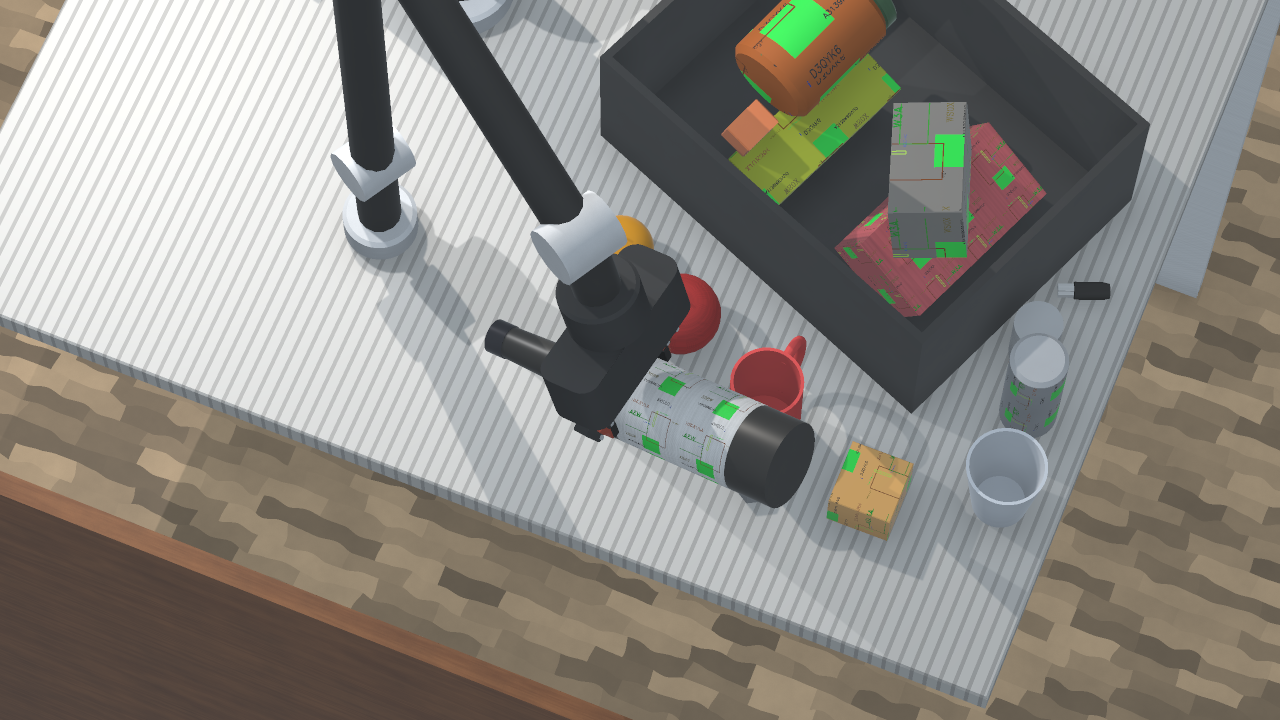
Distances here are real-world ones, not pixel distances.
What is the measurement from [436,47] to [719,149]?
2.404 feet

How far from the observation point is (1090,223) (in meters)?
4.29

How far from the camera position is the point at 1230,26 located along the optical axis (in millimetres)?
4421

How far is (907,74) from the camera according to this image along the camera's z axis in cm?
439.7

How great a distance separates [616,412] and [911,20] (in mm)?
749

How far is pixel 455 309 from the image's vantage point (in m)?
4.31

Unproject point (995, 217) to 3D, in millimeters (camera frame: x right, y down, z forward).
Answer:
(326, -131, 4271)

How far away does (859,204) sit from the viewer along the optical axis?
14.263 feet

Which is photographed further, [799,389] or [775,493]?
[799,389]

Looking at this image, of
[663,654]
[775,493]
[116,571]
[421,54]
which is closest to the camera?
[775,493]

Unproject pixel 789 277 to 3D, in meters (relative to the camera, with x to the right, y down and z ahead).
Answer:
(0.137, -0.075, 4.258)

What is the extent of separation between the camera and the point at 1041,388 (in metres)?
4.14

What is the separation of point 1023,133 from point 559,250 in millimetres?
818

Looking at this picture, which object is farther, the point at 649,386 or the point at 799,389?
the point at 799,389

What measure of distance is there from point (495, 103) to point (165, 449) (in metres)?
1.62

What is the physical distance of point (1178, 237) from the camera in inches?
203.25

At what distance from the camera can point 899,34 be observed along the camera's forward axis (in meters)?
4.41

